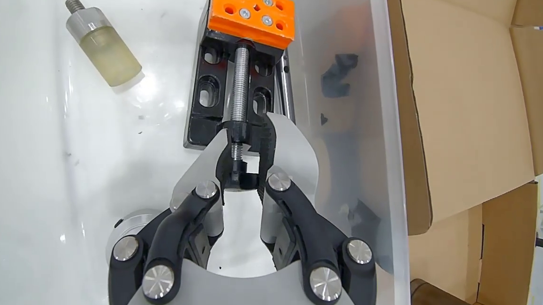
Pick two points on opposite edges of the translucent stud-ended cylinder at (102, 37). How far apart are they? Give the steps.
Physical span ≈ 2.4 cm
Opposite edges: (83, 51), (114, 29)
Span in the image = sqrt((114 - 83)^2 + (51 - 29)^2) = 38 px
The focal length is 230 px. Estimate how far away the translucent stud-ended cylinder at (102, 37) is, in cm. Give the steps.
Depth = focal length * physical span / span in the image = 230 * 2.4 / 38 = 14.5 cm
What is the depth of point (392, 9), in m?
0.120
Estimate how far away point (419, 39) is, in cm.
19.9
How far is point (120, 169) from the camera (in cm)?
16.6
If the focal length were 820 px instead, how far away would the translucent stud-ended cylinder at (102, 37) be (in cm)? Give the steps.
Depth = focal length * physical span / span in the image = 820 * 2.4 / 38 = 51.8 cm
